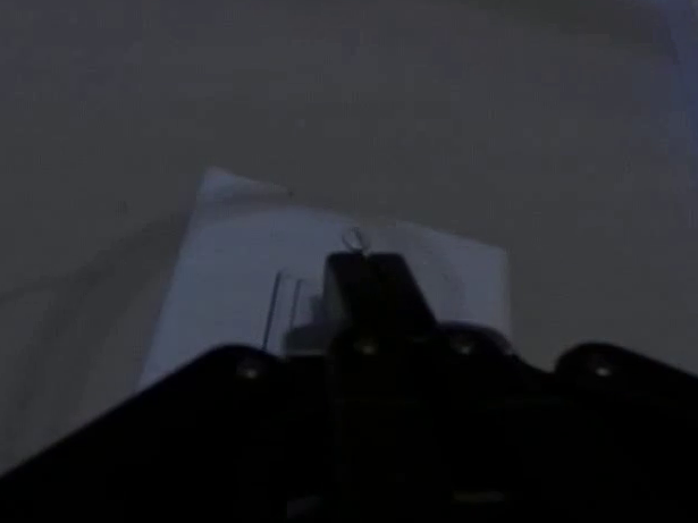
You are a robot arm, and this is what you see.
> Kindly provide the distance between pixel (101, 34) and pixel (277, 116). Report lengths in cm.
~5.7 cm
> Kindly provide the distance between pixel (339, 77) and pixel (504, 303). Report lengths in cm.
~8.4 cm
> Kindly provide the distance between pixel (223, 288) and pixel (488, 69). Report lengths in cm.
~12.8 cm
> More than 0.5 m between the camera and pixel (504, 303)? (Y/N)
N
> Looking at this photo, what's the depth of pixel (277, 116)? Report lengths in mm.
~233 mm
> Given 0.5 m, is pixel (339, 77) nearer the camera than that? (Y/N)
Y
